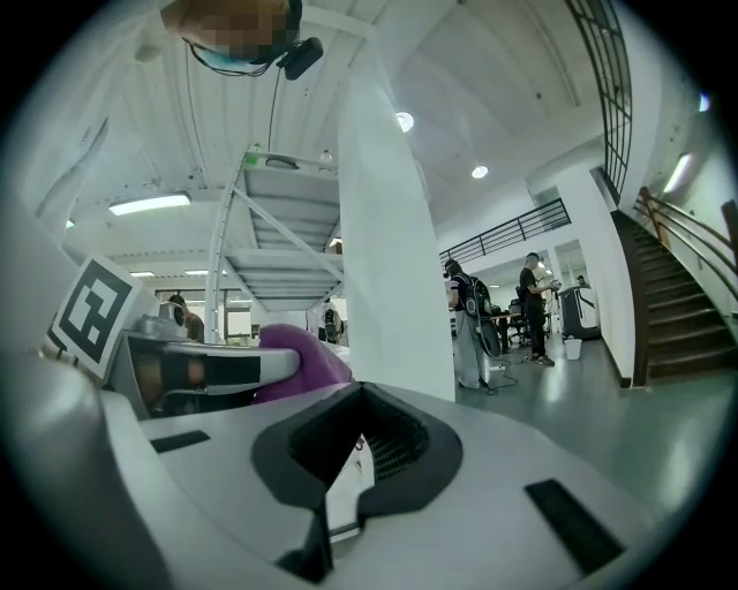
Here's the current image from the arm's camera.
Kindly provide the distance between the spot at pixel (x=318, y=284) and the spot at pixel (x=400, y=197). Measure in inches. Round it.
30 inches
Is the spot at pixel (x=336, y=232) nearer than 30 inches to the camera or not? Yes or no?
No
closer one? the spot at pixel (x=400, y=197) / the spot at pixel (x=392, y=270)
The spot at pixel (x=392, y=270)
Seen from the camera, which is farther off, the spot at pixel (x=473, y=382) or the spot at pixel (x=318, y=284)?
The spot at pixel (x=473, y=382)
Tell me if the spot at pixel (x=215, y=239) is nearer to the camera than 10 inches. Yes or no?
No
